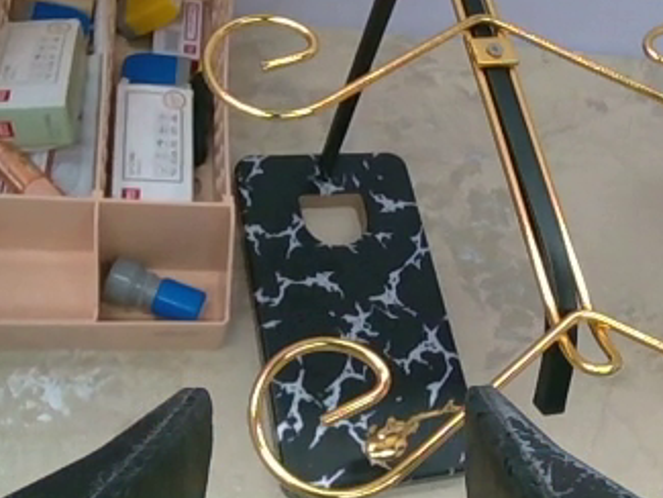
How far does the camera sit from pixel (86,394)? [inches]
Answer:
approx. 20.5 inches
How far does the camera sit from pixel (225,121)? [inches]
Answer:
approx. 21.5 inches
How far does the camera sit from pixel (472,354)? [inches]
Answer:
approx. 23.4 inches
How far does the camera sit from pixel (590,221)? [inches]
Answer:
approx. 27.0 inches
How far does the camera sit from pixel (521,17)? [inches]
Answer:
approx. 29.8 inches
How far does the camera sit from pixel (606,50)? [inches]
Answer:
approx. 31.6 inches
